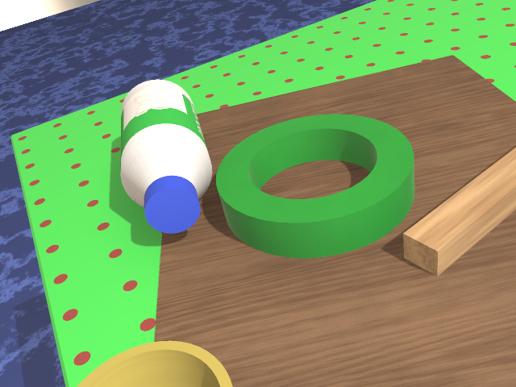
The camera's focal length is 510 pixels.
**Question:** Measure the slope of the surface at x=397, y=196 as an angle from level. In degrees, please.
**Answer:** 90

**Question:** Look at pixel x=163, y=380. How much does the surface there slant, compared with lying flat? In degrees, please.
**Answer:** 79

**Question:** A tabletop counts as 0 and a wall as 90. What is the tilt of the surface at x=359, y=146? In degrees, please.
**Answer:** 90

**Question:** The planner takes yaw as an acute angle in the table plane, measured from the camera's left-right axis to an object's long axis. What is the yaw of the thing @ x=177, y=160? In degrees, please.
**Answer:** 77

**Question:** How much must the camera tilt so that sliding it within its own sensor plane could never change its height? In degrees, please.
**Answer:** 56

